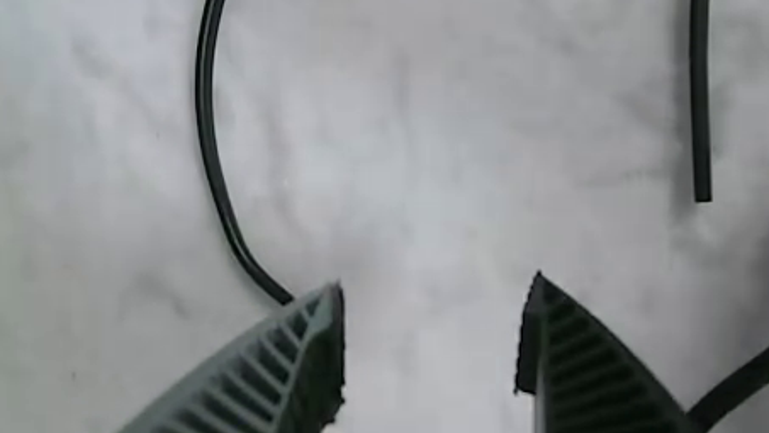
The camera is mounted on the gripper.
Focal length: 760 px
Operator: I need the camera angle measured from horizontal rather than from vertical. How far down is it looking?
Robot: 80 deg
